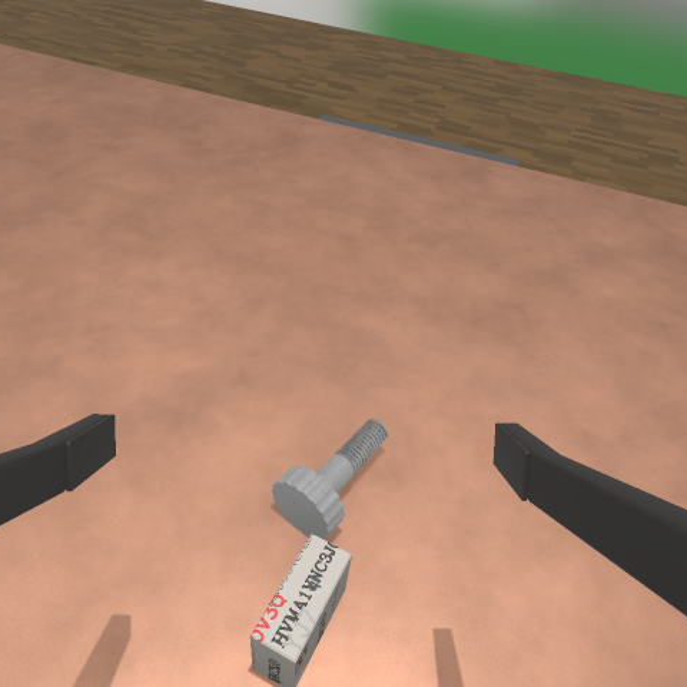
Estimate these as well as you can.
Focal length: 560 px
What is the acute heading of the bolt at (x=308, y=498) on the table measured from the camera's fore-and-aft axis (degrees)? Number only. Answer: 33
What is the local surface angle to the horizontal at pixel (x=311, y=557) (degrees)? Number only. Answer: 0
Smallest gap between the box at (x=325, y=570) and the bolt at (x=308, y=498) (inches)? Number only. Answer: 0.5
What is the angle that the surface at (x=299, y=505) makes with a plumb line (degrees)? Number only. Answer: 0
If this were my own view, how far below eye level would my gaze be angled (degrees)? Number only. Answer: 42
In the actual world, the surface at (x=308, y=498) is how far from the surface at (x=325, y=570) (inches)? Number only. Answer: 1.5
